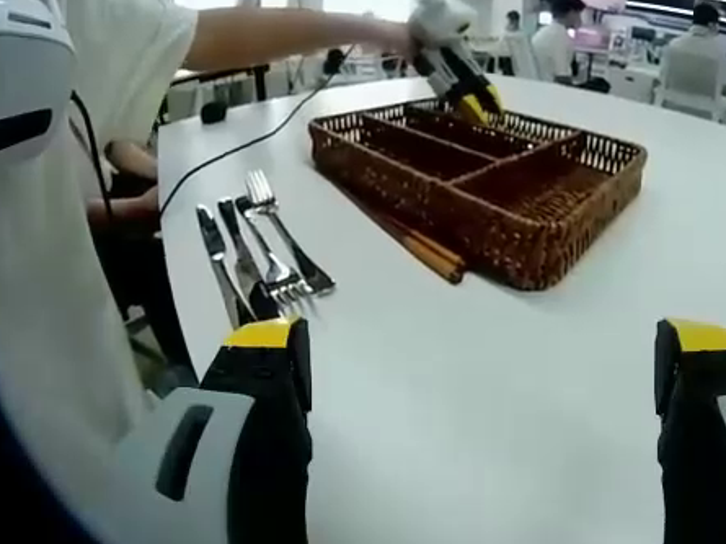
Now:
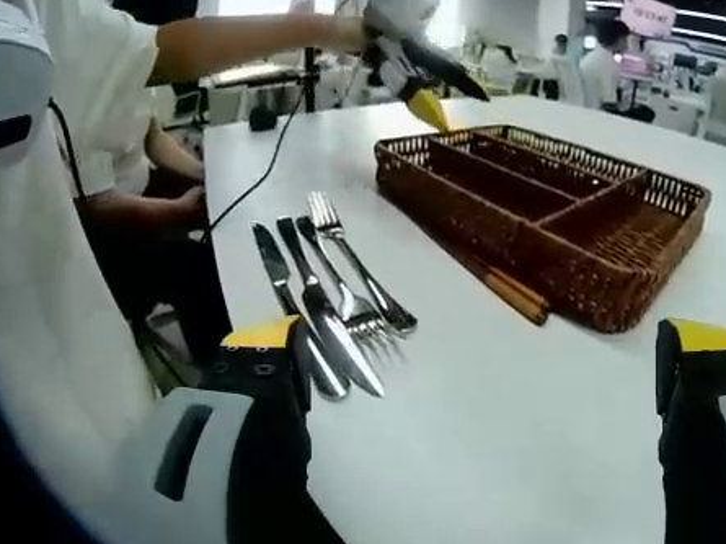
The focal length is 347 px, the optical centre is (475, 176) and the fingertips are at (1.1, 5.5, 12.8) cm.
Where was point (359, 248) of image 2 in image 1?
[289, 220]
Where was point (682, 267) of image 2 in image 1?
[616, 224]
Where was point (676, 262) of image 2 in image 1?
[604, 218]
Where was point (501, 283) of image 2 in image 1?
[418, 244]
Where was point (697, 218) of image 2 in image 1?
[629, 174]
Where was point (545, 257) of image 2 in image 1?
[459, 215]
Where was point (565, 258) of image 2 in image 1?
[477, 215]
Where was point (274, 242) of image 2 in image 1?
[215, 222]
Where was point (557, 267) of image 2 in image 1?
[470, 224]
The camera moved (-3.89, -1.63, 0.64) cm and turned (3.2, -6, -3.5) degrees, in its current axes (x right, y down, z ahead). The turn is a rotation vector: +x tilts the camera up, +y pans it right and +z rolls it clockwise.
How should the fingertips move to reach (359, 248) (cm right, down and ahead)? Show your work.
Match in image 1: (289, 220)
Lens distortion: too large to triangulate
Estimated depth ≈ 29.2 cm
Right of the camera ≈ -10.4 cm
Down from the camera ≈ 6.4 cm
Offset = (right, down, depth) - fingertips = (-10.4, 6.4, 29.2) - (1.1, 5.5, 12.8) = (-11.5, 0.9, 16.4) cm
Is that point where the fingertips would close? no
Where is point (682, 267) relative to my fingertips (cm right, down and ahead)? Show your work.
Match in image 1: (616, 224)
Lens distortion: too large to triangulate
Estimated depth ≈ 28.7 cm
Right of the camera ≈ 20.2 cm
Down from the camera ≈ 8.9 cm
Offset = (right, down, depth) - fingertips = (20.2, 8.9, 28.7) - (1.1, 5.5, 12.8) = (19.1, 3.4, 15.9) cm
Is that point where the fingertips would close? no
